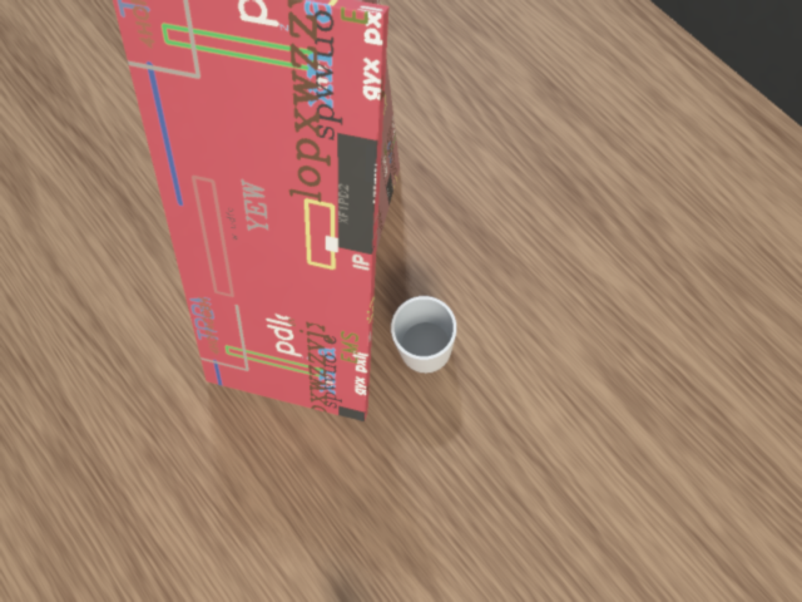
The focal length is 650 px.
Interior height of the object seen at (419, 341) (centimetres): 4.1 cm
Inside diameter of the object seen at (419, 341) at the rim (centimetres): 3.0 cm
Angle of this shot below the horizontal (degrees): 73°
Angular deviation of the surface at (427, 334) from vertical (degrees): 90°
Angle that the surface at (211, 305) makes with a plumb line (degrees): 28°
